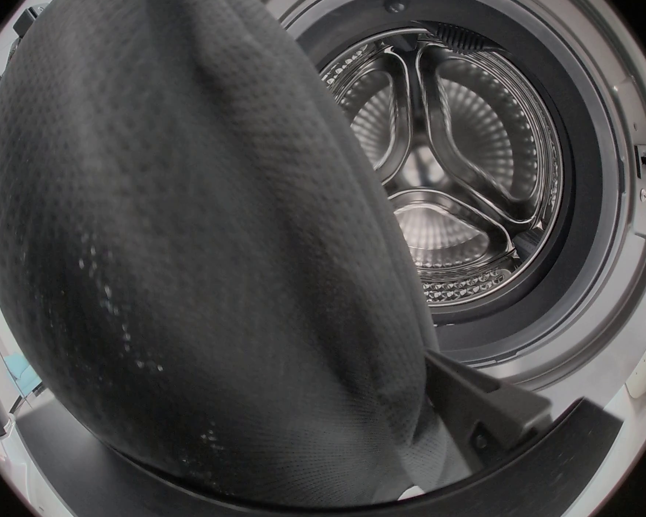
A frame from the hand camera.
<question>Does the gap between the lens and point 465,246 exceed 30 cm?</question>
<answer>yes</answer>
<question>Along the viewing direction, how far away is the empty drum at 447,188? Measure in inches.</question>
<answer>12.2 in</answer>
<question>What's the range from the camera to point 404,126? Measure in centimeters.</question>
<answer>29.4 cm</answer>
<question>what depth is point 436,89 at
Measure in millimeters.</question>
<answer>237 mm</answer>
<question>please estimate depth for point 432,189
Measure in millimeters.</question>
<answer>328 mm</answer>
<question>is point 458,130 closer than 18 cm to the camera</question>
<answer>no</answer>
